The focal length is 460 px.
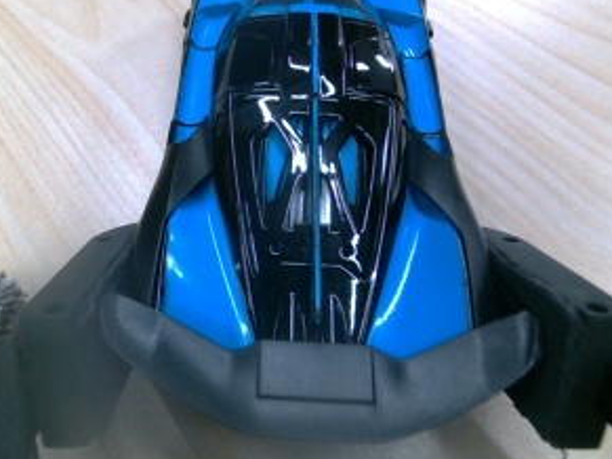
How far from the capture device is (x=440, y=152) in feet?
0.281

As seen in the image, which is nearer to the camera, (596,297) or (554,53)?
(596,297)

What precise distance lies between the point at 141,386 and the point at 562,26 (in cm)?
17.6

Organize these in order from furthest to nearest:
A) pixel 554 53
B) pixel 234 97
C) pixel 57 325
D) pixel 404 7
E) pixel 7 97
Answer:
1. pixel 554 53
2. pixel 7 97
3. pixel 404 7
4. pixel 234 97
5. pixel 57 325

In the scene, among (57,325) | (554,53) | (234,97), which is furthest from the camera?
(554,53)

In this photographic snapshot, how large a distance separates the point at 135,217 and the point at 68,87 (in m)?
0.055

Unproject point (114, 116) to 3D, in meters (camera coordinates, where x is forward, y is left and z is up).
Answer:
(0.131, 0.057, 0.034)

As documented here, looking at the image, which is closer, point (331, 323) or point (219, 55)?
point (331, 323)

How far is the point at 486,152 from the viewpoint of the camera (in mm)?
134

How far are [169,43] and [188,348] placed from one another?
0.122 metres

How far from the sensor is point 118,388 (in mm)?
78

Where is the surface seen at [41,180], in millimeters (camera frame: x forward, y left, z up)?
(119, 73, 14)

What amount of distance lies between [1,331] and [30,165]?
0.053 m

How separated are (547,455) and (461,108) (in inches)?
3.71

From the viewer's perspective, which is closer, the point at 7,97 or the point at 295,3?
the point at 295,3

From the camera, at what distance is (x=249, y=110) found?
79 millimetres

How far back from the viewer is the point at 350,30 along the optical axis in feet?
0.289

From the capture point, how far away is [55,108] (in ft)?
0.431

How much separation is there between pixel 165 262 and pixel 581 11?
17.6cm

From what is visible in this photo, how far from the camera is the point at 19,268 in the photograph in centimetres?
10.5

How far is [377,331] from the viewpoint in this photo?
0.069 m

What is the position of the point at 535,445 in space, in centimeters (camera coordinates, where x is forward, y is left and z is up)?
(9.7, -4.6, -4.4)

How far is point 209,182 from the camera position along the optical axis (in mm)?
77
